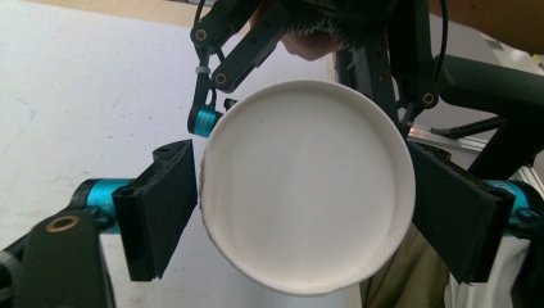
Where along the depth axis is the surface at 370,67, counting from the camera? Give it in centimeters.
13.4
Where along the depth axis is the surface at 504,93, counting from the camera? Give it in centimeters.
30.4
Where along the depth axis is the surface at 481,289, counting from the camera? Give it in centimeters.
24.9
Where along the depth axis is the surface at 402,186, counting from the camera? Give it in centimeters.
9.1
Where along the depth axis is the surface at 366,238, counting from the camera? Give it in centimeters.
9.1
Where along the depth axis is the surface at 334,157, counting from the camera? Give it in centimeters.
9.2
